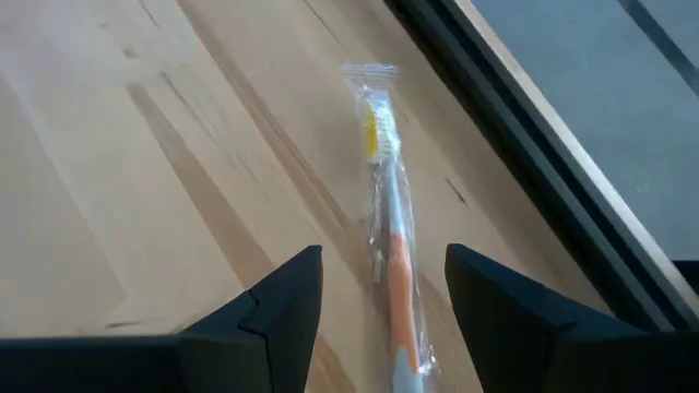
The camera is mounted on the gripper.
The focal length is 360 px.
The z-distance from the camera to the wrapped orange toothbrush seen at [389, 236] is 6.4 in.
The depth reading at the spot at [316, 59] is 7.1 in.
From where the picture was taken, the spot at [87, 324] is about 5.8 in away.
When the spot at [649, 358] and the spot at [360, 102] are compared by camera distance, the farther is the spot at [360, 102].
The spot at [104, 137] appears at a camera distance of 6.4 in.
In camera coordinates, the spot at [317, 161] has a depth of 6.7 in.
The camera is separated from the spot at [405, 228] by 6.4 in.
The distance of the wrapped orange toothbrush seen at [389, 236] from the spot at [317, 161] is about 1.9 in.
